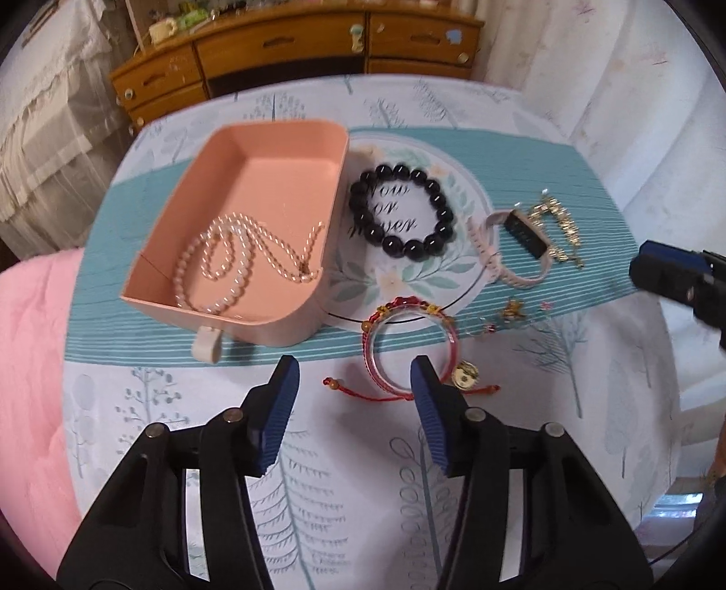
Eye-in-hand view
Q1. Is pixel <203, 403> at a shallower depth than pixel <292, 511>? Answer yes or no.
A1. no

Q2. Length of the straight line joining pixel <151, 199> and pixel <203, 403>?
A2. 22.1 cm

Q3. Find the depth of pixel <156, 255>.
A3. 16.2 cm

